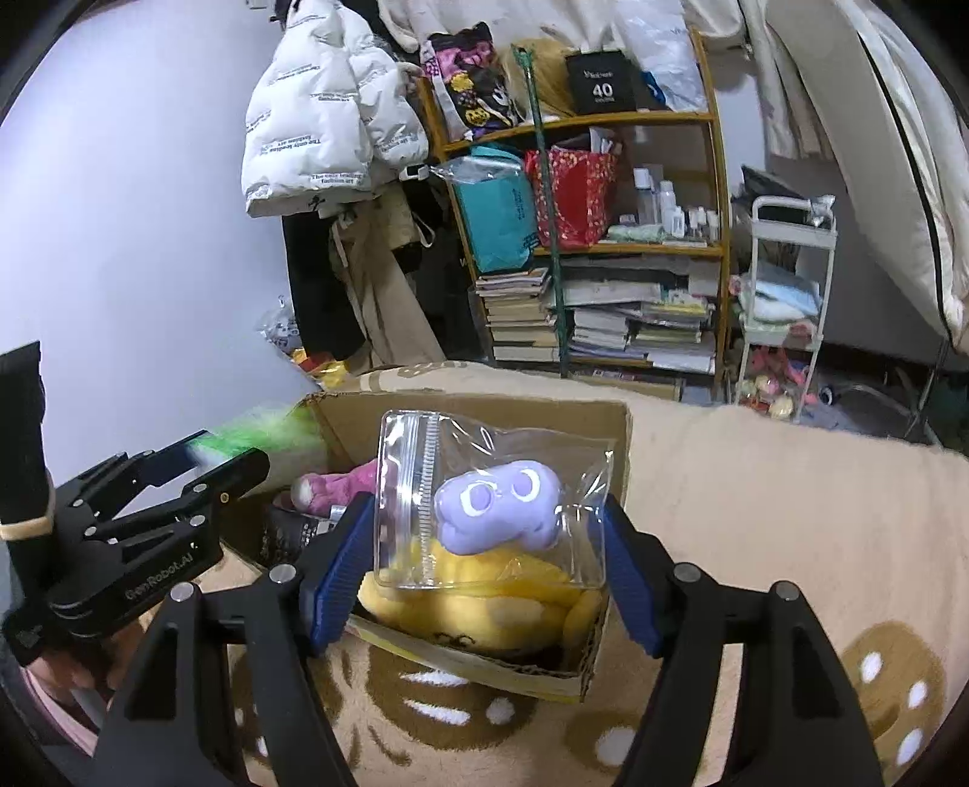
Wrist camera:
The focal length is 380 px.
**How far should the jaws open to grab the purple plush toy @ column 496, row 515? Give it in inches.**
around 1.0 inches

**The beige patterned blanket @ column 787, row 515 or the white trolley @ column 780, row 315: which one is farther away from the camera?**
the white trolley

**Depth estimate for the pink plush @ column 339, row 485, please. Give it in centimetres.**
around 22.4 centimetres

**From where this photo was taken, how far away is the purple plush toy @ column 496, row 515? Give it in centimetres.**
around 11.0 centimetres

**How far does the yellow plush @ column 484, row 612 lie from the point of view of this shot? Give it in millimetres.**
around 125 millimetres

